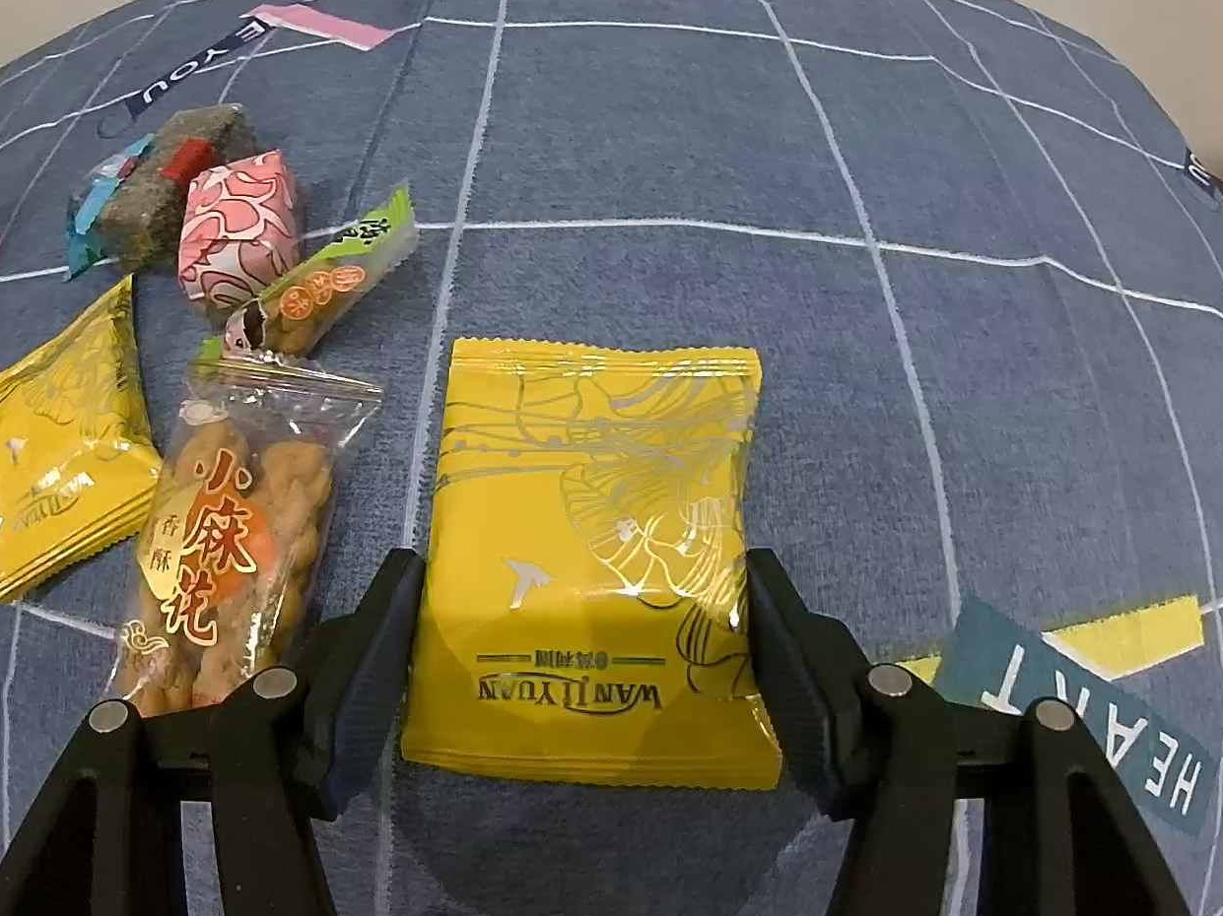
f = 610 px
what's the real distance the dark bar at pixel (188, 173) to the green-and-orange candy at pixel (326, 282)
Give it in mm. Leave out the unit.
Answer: 84
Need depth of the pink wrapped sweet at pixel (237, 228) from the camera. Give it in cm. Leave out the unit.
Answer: 14.0
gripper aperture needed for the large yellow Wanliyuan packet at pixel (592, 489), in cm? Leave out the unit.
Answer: 6.0
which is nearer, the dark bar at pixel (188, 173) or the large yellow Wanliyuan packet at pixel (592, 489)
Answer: large yellow Wanliyuan packet
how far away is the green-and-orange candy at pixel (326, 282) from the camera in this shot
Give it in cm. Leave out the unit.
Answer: 13.1
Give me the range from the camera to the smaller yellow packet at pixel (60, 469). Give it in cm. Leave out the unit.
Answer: 11.6
